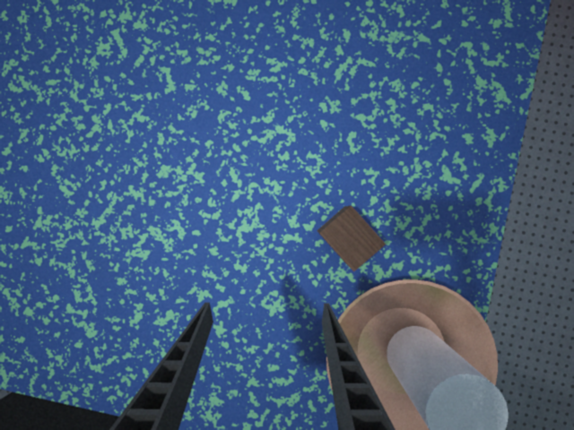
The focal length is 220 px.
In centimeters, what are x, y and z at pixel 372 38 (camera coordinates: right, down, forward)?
(8.7, -18.0, 22.4)

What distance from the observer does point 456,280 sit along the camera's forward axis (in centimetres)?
22.2

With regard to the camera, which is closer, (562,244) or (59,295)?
(59,295)

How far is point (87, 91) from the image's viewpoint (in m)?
0.23

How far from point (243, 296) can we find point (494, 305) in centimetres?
108.8

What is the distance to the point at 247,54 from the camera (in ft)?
0.75

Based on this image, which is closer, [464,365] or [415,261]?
[464,365]

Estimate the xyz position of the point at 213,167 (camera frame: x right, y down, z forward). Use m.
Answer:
(-0.077, -0.049, 0.231)

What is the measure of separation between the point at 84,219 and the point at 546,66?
147.0cm

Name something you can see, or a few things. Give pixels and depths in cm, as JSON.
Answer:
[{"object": "block", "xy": [351, 237], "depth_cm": 19.9}, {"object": "cylinder", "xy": [444, 383], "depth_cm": 15.4}, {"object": "plate", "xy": [410, 310], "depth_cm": 22.0}]

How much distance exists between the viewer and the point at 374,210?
8.84 inches

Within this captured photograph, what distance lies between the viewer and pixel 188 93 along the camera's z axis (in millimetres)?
231

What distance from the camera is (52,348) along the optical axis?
238 mm

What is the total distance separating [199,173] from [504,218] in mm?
313

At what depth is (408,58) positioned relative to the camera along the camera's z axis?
0.22m

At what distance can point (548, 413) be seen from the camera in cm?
84.9

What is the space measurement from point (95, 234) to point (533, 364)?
1422 mm
